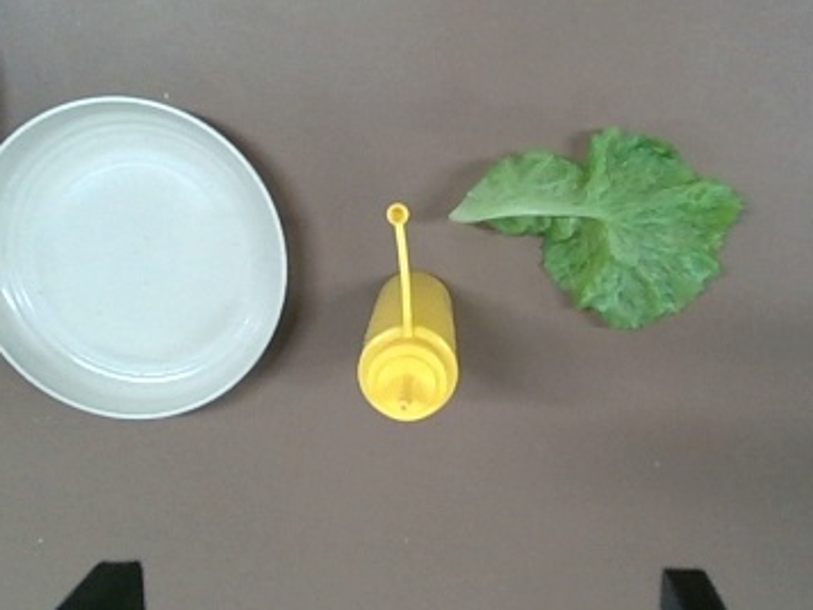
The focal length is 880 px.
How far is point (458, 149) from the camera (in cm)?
54.3
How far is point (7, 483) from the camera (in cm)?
58.7
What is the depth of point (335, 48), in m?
0.53
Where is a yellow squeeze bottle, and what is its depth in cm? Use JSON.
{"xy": [408, 353], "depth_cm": 41.2}
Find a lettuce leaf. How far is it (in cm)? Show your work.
Pixel: (631, 224)
Opposite edges: (522, 154), (707, 283)
Span in the image = sqrt((707 - 522)**2 + (283 - 154)**2) = 226 px
Actual span ~ 14.0 cm
Depth = focal length * actual span / span in the image = 880 * 14.0 / 226 = 54.5 cm
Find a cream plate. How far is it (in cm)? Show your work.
Pixel: (121, 235)
Opposite edges: (125, 99), (125, 417)
Span in the image = 417 - 99 = 318 px
Actual span ~ 19.8 cm
Depth = focal length * actual span / span in the image = 880 * 19.8 / 318 = 54.8 cm
